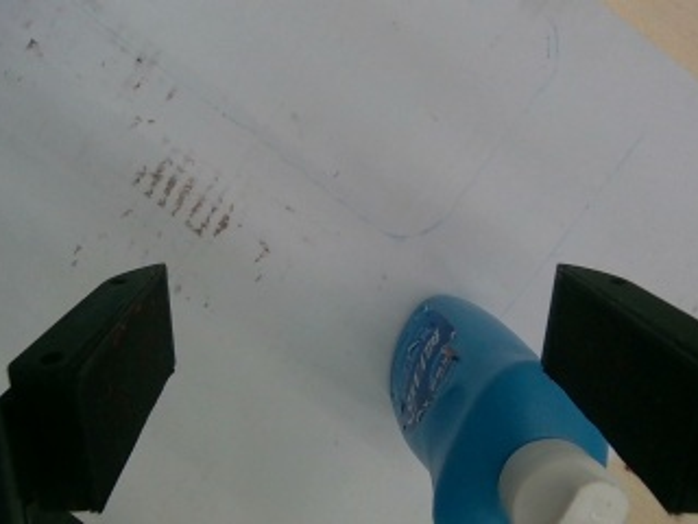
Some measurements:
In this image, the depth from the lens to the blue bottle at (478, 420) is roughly 17.0 cm.
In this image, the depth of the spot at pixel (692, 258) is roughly 33.2 cm.
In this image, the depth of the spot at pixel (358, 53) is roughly 31.5 cm.
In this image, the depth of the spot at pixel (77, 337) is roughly 6.9 cm.
